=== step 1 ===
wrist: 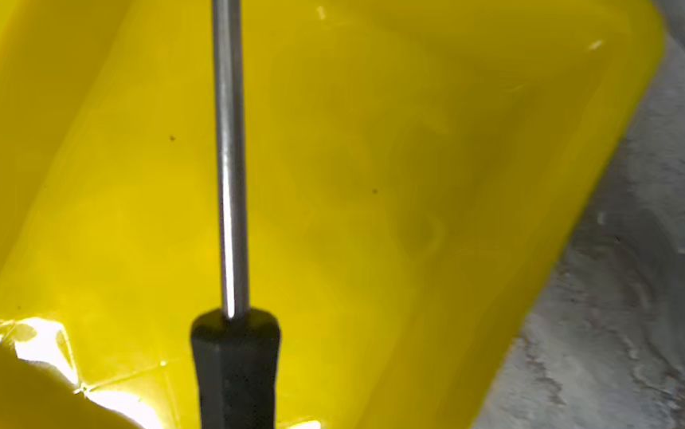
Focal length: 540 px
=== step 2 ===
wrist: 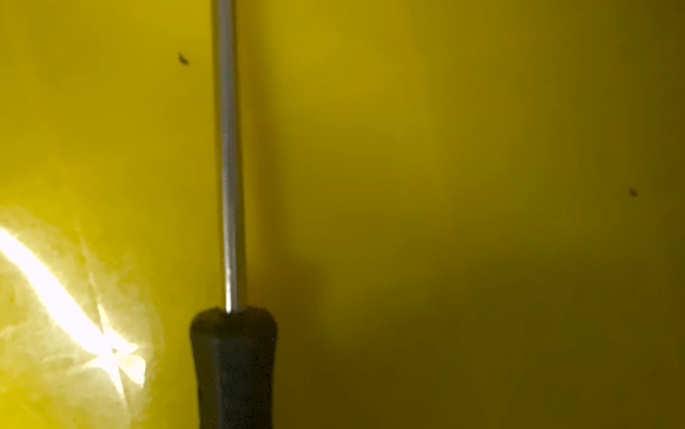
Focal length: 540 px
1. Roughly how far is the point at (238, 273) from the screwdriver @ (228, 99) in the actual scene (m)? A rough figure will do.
~0.03 meters
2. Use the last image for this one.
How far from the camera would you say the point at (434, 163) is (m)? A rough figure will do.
Estimated at 0.11 meters.
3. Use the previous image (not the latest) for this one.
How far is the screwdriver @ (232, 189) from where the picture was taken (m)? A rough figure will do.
Depth: 0.09 meters.
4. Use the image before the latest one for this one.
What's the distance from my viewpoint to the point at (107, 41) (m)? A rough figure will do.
Roughly 0.21 meters from the viewpoint.
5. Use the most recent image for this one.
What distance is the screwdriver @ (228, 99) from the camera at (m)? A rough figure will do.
0.09 meters or so.
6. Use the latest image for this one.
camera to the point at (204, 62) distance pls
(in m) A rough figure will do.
Somewhere near 0.10 meters.
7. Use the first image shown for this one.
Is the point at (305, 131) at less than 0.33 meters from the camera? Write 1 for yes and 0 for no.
1
